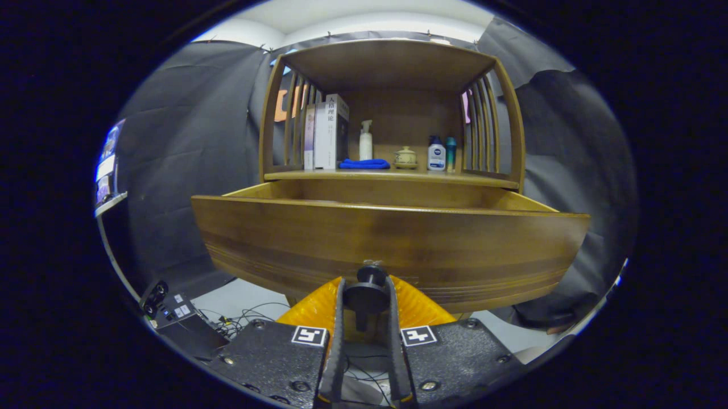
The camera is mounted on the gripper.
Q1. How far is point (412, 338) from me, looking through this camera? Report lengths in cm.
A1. 5.6 centimeters.

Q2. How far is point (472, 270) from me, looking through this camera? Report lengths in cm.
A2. 14.1 centimeters.

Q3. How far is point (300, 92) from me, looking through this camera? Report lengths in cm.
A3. 41.0 centimeters.

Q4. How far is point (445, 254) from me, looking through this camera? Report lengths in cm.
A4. 14.0 centimeters.

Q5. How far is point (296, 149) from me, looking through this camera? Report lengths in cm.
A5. 47.1 centimeters.

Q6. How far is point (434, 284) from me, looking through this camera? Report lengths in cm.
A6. 14.7 centimeters.

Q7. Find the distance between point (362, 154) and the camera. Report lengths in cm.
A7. 58.6 centimeters.

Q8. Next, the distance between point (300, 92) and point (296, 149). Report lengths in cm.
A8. 21.0 centimeters.

